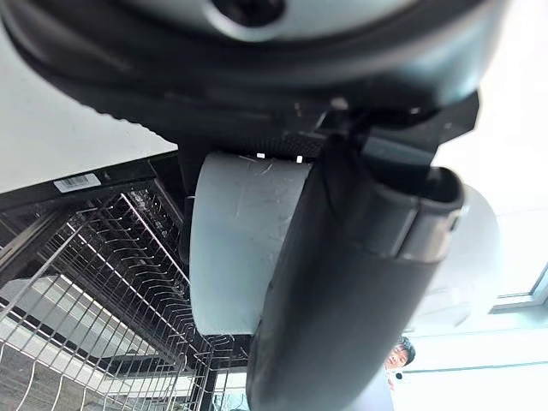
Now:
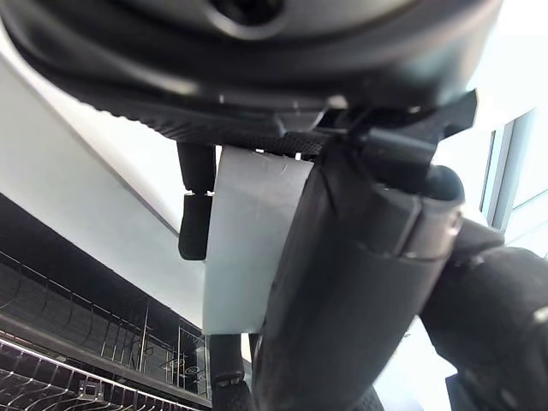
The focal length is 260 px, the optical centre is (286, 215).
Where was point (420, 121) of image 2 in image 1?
on the gripper
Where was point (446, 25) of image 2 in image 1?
on the gripper
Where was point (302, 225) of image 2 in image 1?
on the gripper
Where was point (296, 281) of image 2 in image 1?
on the gripper
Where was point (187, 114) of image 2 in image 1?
on the gripper
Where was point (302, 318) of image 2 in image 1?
on the gripper
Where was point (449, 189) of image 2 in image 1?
on the gripper
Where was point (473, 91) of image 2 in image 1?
on the gripper
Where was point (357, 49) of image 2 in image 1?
on the gripper
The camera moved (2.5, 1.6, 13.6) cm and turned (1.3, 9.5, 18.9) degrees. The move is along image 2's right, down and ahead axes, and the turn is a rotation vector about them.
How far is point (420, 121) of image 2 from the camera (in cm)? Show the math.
In image 1: it moves with the camera, so can't triangulate
Depth ≈ 5.1 cm
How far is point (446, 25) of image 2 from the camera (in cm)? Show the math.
In image 1: it moves with the camera, so can't triangulate
Depth ≈ 4.0 cm
